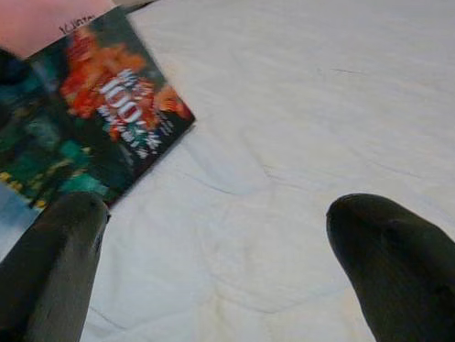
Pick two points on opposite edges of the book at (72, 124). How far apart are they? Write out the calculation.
True span ≈ 14.2 cm
Opposite edges: (28, 58), (120, 196)
Span in the image = √((120 - 28)² + (196 - 58)²) = 166 px
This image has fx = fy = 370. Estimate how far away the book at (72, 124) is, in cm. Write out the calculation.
Distance = focal length × true span / span in the image = 370 × 14.2 / 166 = 31.7 cm
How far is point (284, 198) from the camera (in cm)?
34.6
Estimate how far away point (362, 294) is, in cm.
8.9
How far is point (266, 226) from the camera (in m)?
0.321
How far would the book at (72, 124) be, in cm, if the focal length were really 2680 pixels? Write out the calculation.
Distance = focal length × true span / span in the image = 2680 × 14.2 / 166 = 229.3 cm
